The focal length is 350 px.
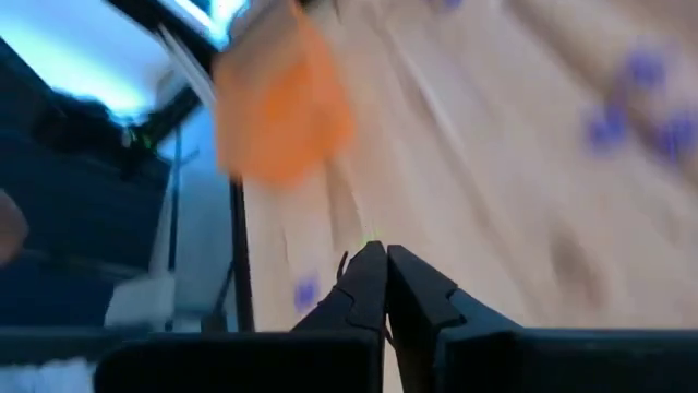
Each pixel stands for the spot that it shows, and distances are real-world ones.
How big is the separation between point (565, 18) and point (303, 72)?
0.911ft

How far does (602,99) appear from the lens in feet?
0.719

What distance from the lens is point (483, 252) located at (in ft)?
0.744

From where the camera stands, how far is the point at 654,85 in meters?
0.205

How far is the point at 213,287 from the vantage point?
1.648 metres

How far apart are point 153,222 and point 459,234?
231.3cm

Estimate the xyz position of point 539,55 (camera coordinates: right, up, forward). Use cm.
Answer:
(13.3, 10.3, 25.7)

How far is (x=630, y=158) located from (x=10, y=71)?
0.756 metres

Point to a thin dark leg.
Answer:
[344,262]

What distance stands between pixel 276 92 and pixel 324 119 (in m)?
0.163

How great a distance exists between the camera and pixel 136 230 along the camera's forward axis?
2.038 meters

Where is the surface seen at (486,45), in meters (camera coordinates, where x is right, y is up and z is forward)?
(0.106, 0.124, 0.288)

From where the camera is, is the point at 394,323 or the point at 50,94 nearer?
the point at 394,323

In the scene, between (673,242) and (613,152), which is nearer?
(673,242)

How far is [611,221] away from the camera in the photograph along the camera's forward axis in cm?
19.3

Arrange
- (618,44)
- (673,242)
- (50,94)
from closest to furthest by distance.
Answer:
(673,242)
(618,44)
(50,94)

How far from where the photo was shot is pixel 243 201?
40.3cm

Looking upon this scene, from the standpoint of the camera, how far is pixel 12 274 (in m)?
1.498
